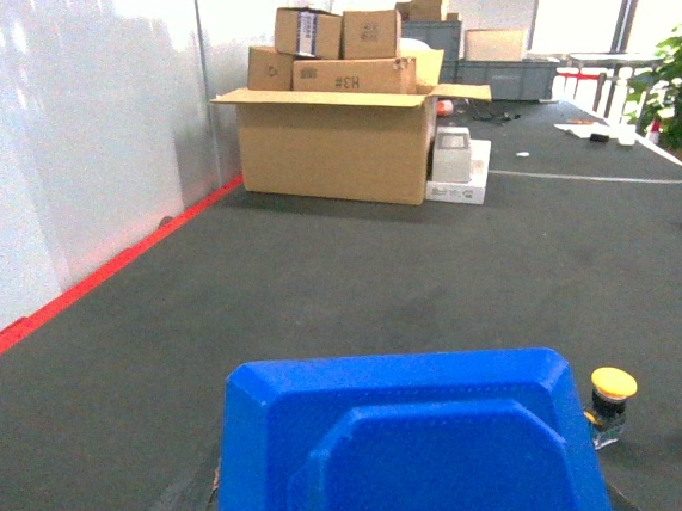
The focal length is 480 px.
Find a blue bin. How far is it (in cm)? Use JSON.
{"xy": [426, 462], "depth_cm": 6.1}
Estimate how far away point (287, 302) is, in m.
0.770
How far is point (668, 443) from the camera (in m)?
0.495
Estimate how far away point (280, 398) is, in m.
0.063
